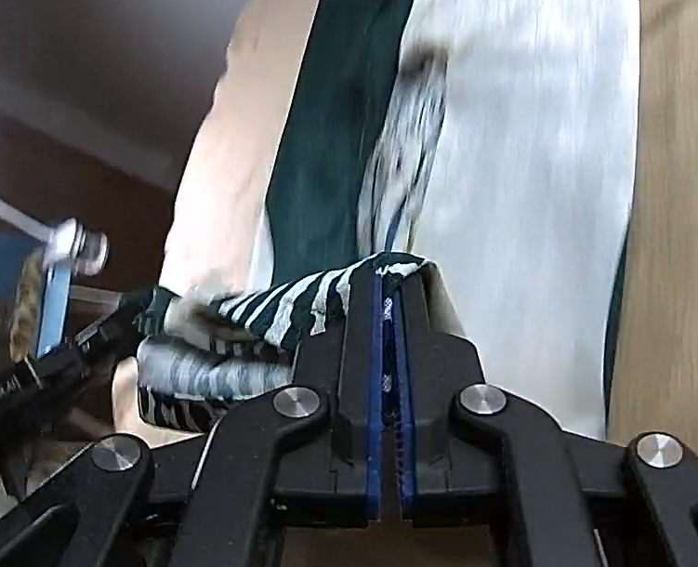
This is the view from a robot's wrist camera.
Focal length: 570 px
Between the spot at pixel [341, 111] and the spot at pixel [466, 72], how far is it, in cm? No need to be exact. 12 cm.
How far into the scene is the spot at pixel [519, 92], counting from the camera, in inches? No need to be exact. 10 in.
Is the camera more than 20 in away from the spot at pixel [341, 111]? No.
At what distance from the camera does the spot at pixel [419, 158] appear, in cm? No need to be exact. 30 cm.
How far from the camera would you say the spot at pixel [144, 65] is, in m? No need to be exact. 1.06 m.
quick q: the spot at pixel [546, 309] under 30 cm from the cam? Yes.
